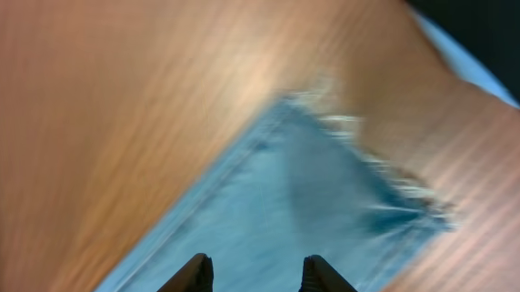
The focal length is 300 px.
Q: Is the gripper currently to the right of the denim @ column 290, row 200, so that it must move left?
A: nope
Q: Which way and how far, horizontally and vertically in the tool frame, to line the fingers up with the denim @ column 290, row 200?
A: right: 2.1 cm; down: 3.0 cm
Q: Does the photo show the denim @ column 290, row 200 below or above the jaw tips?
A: above
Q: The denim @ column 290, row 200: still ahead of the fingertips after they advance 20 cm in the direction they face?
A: nope
